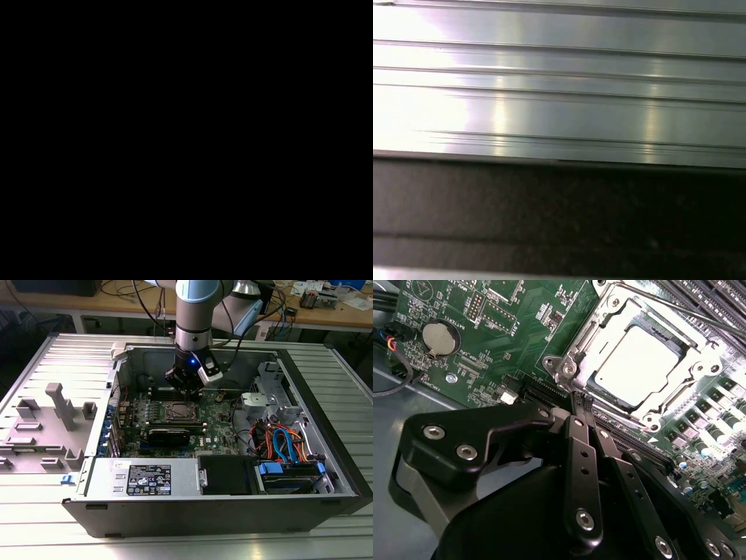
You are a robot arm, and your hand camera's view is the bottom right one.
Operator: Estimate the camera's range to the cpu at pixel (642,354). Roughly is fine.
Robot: 0.14 meters.
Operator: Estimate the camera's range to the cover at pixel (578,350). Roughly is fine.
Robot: 0.14 meters.
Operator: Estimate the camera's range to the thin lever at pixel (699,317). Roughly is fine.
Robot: 0.13 meters.
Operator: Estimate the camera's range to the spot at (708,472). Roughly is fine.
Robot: 0.20 meters.
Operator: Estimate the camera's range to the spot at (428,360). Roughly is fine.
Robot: 0.16 meters.
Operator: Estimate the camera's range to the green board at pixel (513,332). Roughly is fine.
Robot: 0.14 meters.
